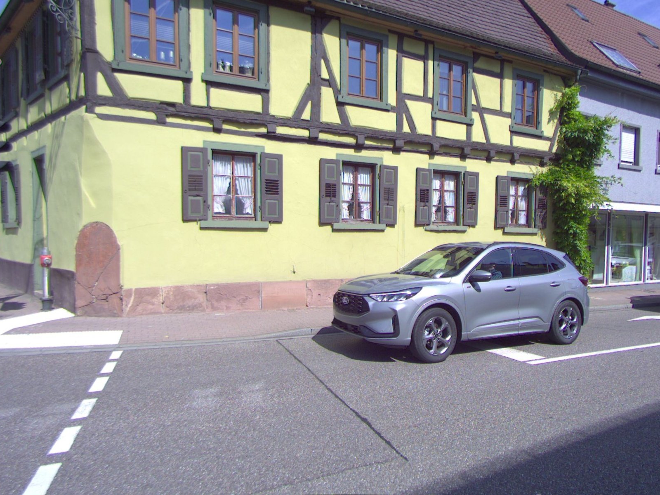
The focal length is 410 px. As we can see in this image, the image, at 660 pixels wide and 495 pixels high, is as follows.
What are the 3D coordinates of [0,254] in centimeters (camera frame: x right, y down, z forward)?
(-939, 19, 1206)

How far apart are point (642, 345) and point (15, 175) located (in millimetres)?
13665

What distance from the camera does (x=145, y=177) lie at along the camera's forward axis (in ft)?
25.6

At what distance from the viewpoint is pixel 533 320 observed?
612cm

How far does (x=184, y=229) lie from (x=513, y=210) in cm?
906

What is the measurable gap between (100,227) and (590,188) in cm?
1240

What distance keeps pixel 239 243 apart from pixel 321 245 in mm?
1850

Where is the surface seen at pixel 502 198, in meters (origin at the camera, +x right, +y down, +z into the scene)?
(4.92, -1.33, 11.35)

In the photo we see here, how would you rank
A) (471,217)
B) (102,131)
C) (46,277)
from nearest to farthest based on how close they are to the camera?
1. (102,131)
2. (46,277)
3. (471,217)

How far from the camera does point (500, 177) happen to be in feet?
36.8

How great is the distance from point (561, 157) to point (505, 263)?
7.30 metres

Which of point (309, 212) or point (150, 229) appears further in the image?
point (309, 212)

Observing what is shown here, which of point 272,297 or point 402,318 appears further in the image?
point 272,297

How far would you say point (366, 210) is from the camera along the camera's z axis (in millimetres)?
9950

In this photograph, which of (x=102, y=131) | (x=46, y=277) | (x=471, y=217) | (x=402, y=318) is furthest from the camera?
(x=471, y=217)

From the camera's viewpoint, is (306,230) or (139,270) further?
(306,230)

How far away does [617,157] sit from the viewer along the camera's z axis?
13662 mm

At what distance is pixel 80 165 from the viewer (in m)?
7.60

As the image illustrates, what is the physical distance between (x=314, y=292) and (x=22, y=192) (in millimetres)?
7503

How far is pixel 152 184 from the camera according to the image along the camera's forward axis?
7843 mm

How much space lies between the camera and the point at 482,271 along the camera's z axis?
18.9ft

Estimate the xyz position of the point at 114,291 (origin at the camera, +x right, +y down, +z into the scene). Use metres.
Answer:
(-3.94, 0.78, 7.65)

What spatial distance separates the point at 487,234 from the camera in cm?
1121
